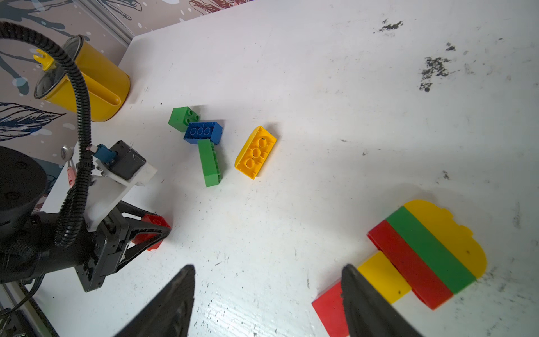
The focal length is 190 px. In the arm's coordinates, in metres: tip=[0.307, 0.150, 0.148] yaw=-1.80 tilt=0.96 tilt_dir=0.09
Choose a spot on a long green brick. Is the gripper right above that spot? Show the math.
Long green brick: pixel (448, 268)
Where the gripper would land: (318, 266)
Offset right in the image ≈ 0.103 m
Offset up in the image ≈ 0.002 m
Image right, in the arm's axes = (cos(yaw), sin(yaw)) = (cos(-1.80), sin(-1.80)) = (-0.227, -0.974)
Image up, in the arm's axes = (-sin(yaw), cos(yaw)) = (0.974, -0.227)
Move = offset right * image right + offset up * image up = 0.103 * (-0.227, -0.974) + 0.002 * (0.974, -0.227) = (-0.021, -0.101) m
Target = tip + move = (0.307, 0.150) + (-0.021, -0.101) = (0.286, 0.049) m
Distance to move = sqrt((-0.021)^2 + (-0.101)^2) = 0.103 m
Lined up (within 0.02 m)? 0.103 >= 0.02, so no
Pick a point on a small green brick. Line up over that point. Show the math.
Small green brick: pixel (184, 116)
Where the gripper would land: (318, 266)
Offset right in the image ≈ -0.209 m
Offset up in the image ≈ 0.223 m
Image right, in the arm's axes = (cos(yaw), sin(yaw)) = (cos(-1.80), sin(-1.80)) = (-0.227, -0.974)
Image up, in the arm's axes = (-sin(yaw), cos(yaw)) = (0.974, -0.227)
Move = offset right * image right + offset up * image up = -0.209 * (-0.227, -0.974) + 0.223 * (0.974, -0.227) = (0.265, 0.153) m
Target = tip + move = (0.307, 0.150) + (0.265, 0.153) = (0.572, 0.303) m
Distance to move = sqrt(0.265^2 + 0.153^2) = 0.306 m
Lined up already (within 0.02 m)? 0.306 >= 0.02, so no
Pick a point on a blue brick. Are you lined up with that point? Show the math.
Blue brick: pixel (208, 130)
Where the gripper would land: (318, 266)
Offset right in the image ≈ -0.162 m
Offset up in the image ≈ 0.192 m
Image right, in the arm's axes = (cos(yaw), sin(yaw)) = (cos(-1.80), sin(-1.80)) = (-0.227, -0.974)
Image up, in the arm's axes = (-sin(yaw), cos(yaw)) = (0.974, -0.227)
Move = offset right * image right + offset up * image up = -0.162 * (-0.227, -0.974) + 0.192 * (0.974, -0.227) = (0.224, 0.114) m
Target = tip + move = (0.307, 0.150) + (0.224, 0.114) = (0.531, 0.264) m
Distance to move = sqrt(0.224^2 + 0.114^2) = 0.251 m
Lined up (within 0.02 m)? 0.251 >= 0.02, so no
